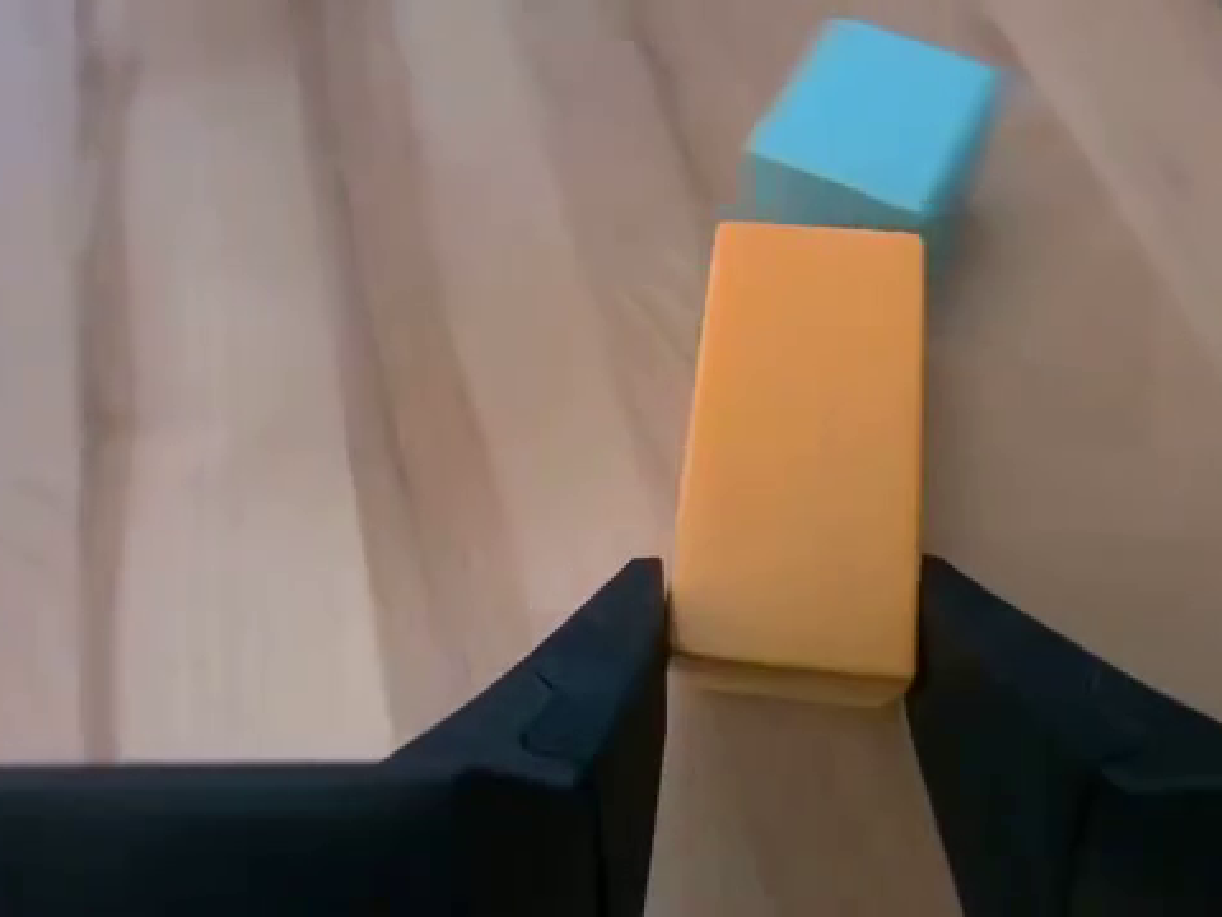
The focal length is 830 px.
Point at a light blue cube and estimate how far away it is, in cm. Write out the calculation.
Pixel: (877, 128)
Opposite edges: (767, 109), (970, 177)
Size in the image = sqrt((970 - 767)^2 + (177 - 109)^2) = 214 px
Physical size: about 3.1 cm
Depth = focal length * physical size / size in the image = 830 * 3.1 / 214 = 12.0 cm
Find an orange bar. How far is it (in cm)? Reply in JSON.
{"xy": [798, 436], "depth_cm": 10.0}
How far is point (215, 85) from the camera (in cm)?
17.3
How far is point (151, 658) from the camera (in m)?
0.127
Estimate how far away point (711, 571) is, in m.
0.094
